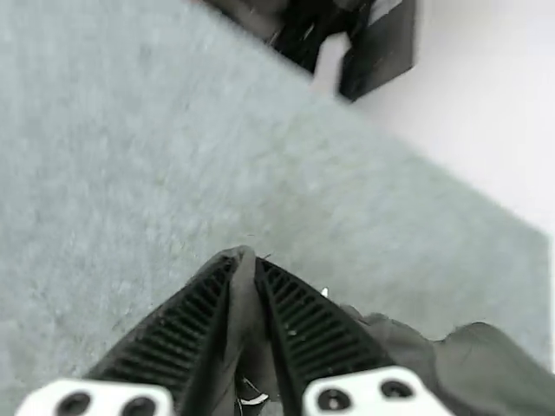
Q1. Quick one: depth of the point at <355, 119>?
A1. 47.6 cm

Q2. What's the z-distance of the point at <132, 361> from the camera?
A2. 8.5 cm

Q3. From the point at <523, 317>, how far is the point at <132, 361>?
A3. 60.4 cm

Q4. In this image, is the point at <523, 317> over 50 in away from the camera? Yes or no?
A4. no

